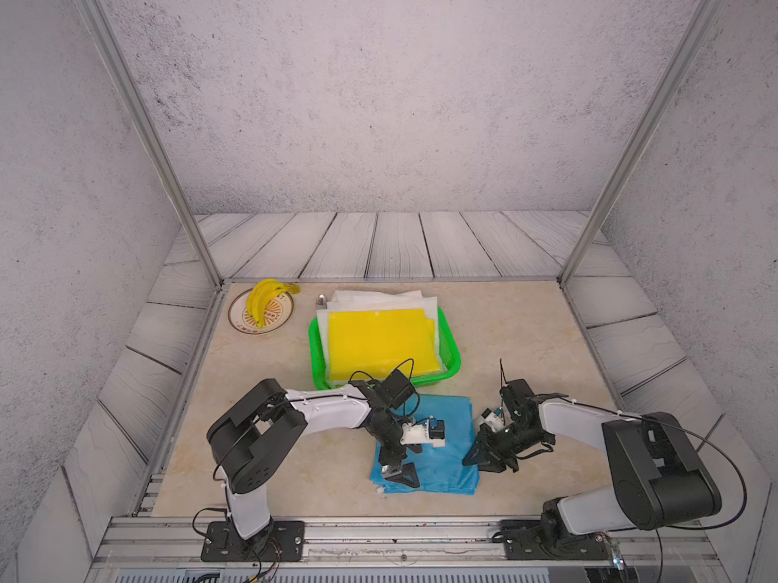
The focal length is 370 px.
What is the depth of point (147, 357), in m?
0.89
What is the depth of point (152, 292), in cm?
91.3
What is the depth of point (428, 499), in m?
0.80
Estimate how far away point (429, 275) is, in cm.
126.4
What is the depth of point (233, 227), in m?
1.12
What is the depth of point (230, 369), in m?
1.03
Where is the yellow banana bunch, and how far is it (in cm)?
(263, 290), 112.4 cm
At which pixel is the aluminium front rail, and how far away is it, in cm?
(471, 546), 74.3 cm
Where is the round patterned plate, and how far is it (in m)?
(278, 311), 1.146 m
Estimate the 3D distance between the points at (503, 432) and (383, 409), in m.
0.28
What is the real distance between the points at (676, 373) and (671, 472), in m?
0.48
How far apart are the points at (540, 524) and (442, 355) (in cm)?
43.2
